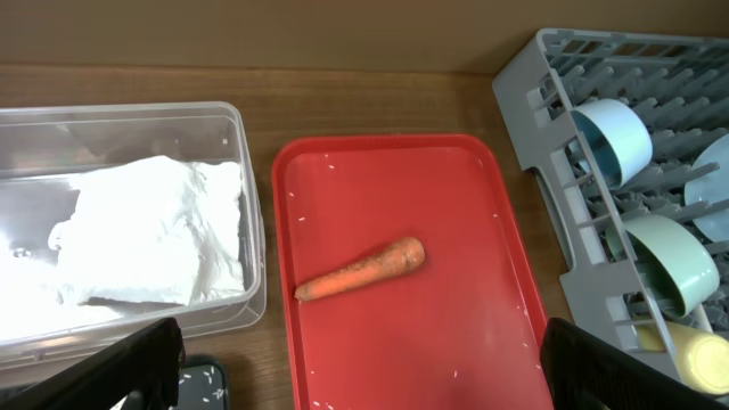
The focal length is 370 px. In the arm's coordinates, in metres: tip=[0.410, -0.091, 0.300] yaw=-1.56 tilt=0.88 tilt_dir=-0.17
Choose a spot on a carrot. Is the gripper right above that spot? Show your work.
Carrot: pixel (401, 257)
Spot straight below the gripper: (299, 356)
Gap right in the picture ≈ 0.099 m
Gap up in the picture ≈ 0.100 m
Picture right, in the arm's axes = (cos(yaw), sin(yaw)) = (cos(-1.56), sin(-1.56)) = (0.011, -1.000)
Picture up, in the arm's axes = (-sin(yaw), cos(yaw)) = (1.000, 0.011)
Move = gap right · picture right + gap up · picture up = 0.099 · (0.011, -1.000) + 0.100 · (1.000, 0.011) = (0.101, -0.098) m
Goal = tip + move = (0.410, -0.091) + (0.101, -0.098) = (0.511, -0.189) m
Length of the move = √(0.101² + (-0.098)²) = 0.141 m
Lined up (within 0.02 m)? 0.141 ≥ 0.02, so no
